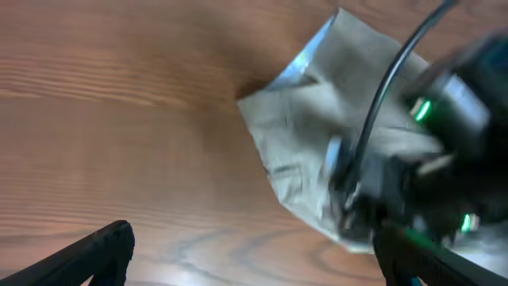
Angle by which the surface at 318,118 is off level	2°
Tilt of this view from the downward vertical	14°
